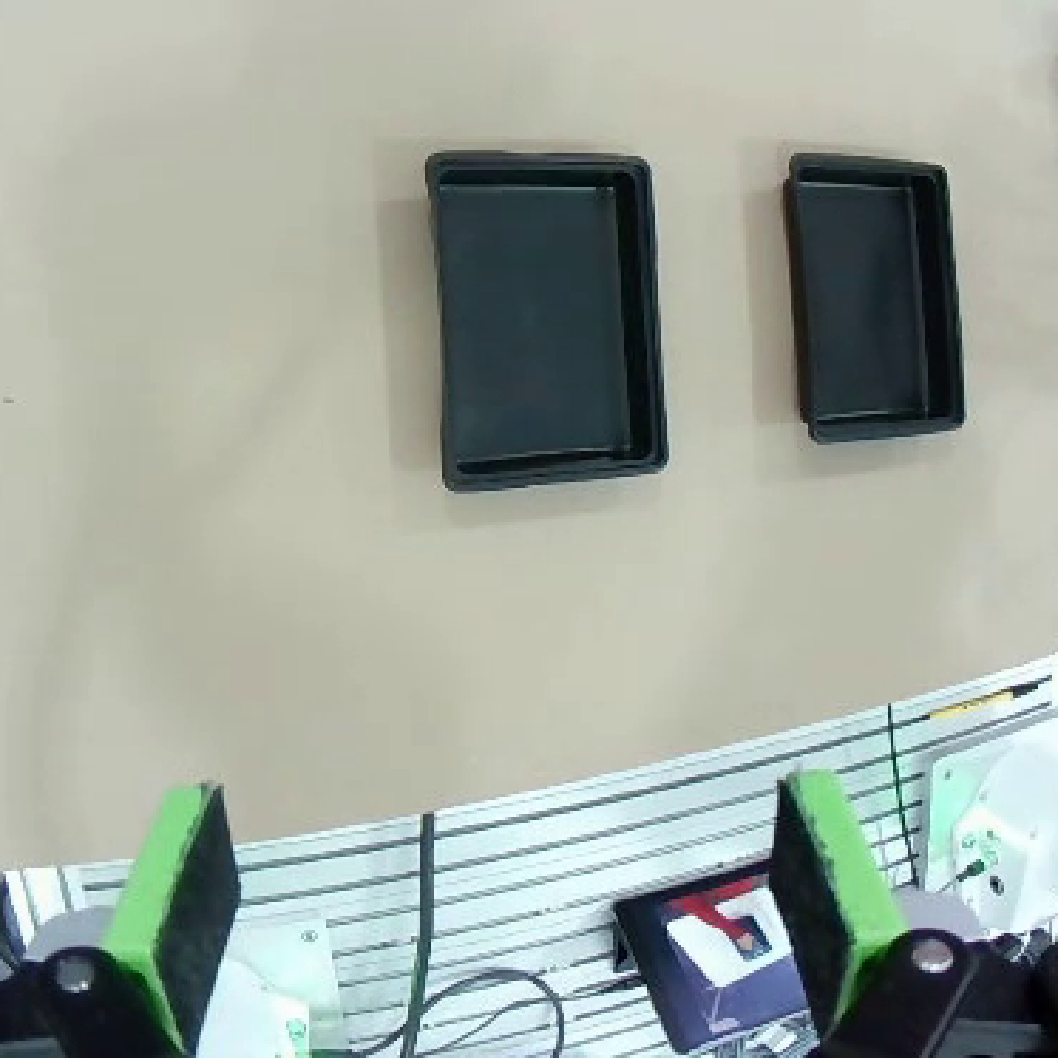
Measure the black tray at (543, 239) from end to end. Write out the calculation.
Actual size: about 18.9 cm
Opposite edges: (537, 157), (556, 480)
Apparent size = sqrt((556 - 537)^2 + (480 - 157)^2) = 324 px
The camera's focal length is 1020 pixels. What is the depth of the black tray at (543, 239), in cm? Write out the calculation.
Depth = focal length * actual size / apparent size = 1020 * 18.9 / 324 = 59.5 cm
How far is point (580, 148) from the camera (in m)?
0.603
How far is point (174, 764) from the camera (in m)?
0.561
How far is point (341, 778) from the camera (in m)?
0.594
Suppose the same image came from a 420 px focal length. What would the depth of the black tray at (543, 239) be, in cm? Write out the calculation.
Depth = focal length * actual size / apparent size = 420 * 18.9 / 324 = 24.5 cm
